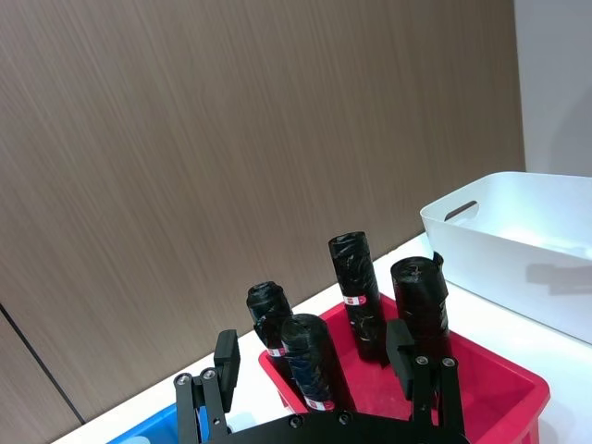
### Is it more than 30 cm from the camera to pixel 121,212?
Yep

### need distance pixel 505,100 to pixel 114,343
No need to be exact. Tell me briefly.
Approximately 87 cm.

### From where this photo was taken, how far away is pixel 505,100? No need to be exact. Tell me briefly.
That's 78 cm.

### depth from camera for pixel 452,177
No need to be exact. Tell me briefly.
It's roughly 75 cm from the lens.

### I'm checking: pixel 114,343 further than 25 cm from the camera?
Yep

